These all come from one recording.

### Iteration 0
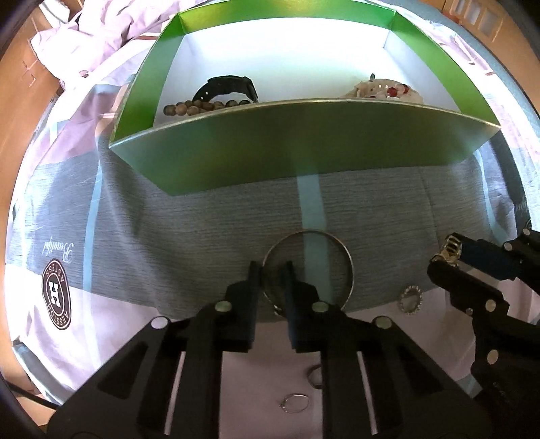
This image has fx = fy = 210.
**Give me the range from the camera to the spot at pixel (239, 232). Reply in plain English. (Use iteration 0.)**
It's 13.4 cm away.

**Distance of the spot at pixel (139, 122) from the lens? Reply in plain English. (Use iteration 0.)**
Approximately 9.9 cm.


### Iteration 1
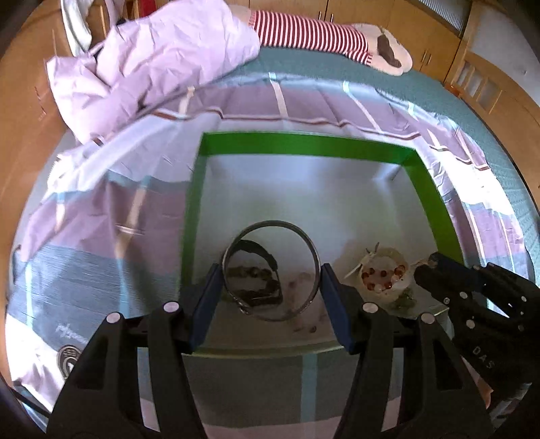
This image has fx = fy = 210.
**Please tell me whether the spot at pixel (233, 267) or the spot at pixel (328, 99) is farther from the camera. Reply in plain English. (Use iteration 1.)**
Probably the spot at pixel (328, 99).

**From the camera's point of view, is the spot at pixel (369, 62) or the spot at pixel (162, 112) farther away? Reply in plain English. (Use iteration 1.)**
The spot at pixel (369, 62) is more distant.


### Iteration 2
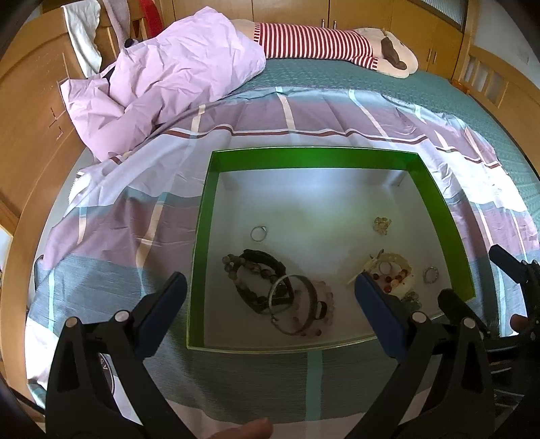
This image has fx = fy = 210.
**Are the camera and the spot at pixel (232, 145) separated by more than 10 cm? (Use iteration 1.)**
yes

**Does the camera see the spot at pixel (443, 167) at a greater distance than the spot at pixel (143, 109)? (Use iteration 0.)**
yes

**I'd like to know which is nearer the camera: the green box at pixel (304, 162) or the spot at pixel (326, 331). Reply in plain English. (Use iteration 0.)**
The spot at pixel (326, 331).

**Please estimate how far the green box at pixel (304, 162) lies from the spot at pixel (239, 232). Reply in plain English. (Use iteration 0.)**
I get 6.1 cm.

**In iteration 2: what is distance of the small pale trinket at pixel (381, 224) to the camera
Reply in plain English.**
Close to 23.9 cm.

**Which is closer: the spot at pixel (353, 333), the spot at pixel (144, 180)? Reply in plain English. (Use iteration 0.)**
I'd say the spot at pixel (353, 333).

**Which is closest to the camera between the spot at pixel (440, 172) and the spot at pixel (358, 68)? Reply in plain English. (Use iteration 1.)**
The spot at pixel (440, 172).

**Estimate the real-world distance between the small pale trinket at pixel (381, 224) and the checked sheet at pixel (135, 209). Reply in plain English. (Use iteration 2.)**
roughly 34.4 cm

